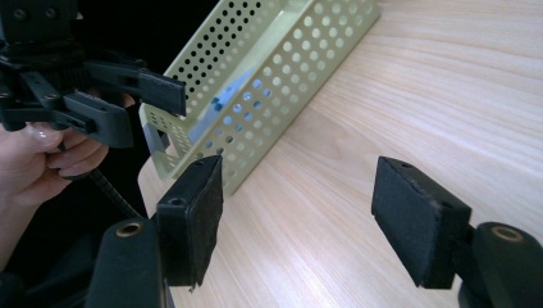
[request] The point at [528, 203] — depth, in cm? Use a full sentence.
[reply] The depth of the point at [528, 203] is 16.0 cm.
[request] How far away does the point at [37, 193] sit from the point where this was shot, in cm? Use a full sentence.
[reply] From the lens, the point at [37, 193] is about 24.3 cm away.
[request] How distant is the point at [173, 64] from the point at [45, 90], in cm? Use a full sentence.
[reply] The direct distance between the point at [45, 90] and the point at [173, 64] works out to 26.3 cm.
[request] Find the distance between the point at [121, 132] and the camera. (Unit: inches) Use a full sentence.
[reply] From the viewpoint of this photo, the point at [121, 132] is 6.1 in away.
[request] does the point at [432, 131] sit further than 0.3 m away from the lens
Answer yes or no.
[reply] no
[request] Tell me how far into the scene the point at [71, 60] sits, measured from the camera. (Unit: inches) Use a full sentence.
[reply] The point at [71, 60] appears at a camera distance of 8.2 in.
